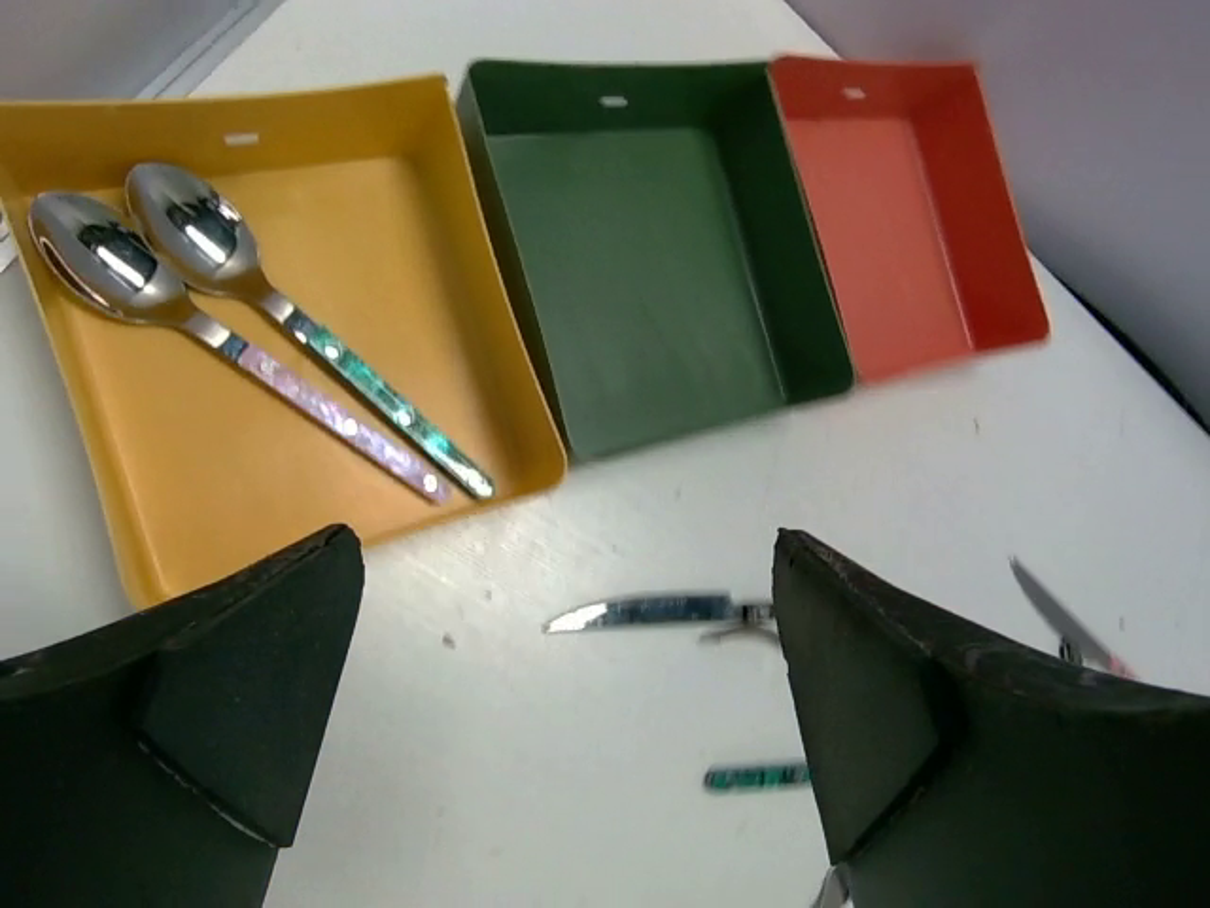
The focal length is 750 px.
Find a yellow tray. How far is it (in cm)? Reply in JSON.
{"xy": [350, 188], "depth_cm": 37.5}
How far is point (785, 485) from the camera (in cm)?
46.1
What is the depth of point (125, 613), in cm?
31.2
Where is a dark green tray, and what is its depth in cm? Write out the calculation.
Pixel: (653, 237)
Opposite edges: (606, 67), (706, 426)
Size in the image = √((706 - 606)² + (426 - 67)²) = 373 px
Actual size ≈ 20.2 cm
Distance = focal length · actual size / size in the image = 750 · 20.2 / 373 = 40.6 cm
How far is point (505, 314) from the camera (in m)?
0.348
